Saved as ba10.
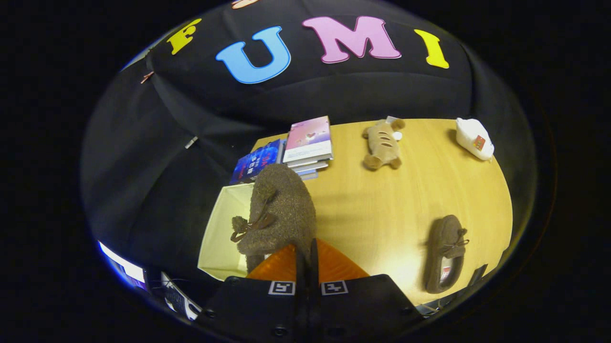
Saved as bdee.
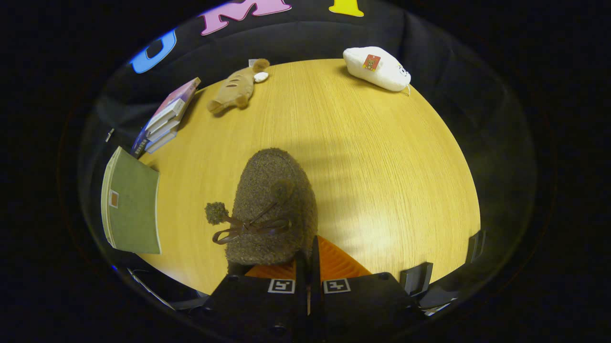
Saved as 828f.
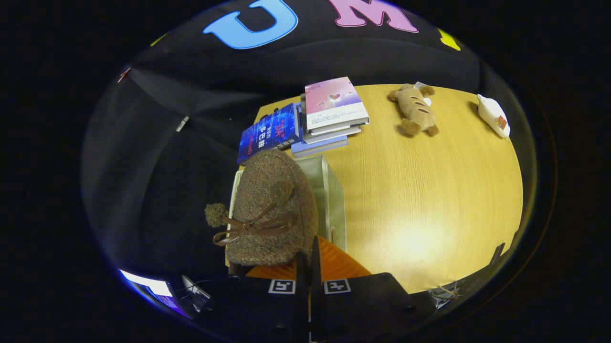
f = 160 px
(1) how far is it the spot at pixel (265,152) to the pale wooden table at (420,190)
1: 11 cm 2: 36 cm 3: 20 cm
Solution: 2
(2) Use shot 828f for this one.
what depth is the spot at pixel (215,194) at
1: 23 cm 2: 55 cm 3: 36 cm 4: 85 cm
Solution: 4
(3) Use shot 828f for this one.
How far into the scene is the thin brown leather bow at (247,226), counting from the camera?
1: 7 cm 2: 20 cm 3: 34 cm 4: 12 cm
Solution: 4
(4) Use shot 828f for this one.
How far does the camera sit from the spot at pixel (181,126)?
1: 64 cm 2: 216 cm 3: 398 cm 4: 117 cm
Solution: 1
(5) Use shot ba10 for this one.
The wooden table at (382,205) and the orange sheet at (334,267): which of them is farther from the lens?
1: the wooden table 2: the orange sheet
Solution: 1
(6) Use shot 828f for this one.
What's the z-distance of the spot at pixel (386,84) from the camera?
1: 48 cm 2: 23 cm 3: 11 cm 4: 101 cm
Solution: 1
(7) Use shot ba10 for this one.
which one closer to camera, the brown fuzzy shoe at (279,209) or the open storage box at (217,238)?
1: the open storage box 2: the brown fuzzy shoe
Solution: 2
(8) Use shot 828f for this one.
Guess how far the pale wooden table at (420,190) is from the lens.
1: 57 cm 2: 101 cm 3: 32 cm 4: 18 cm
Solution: 3
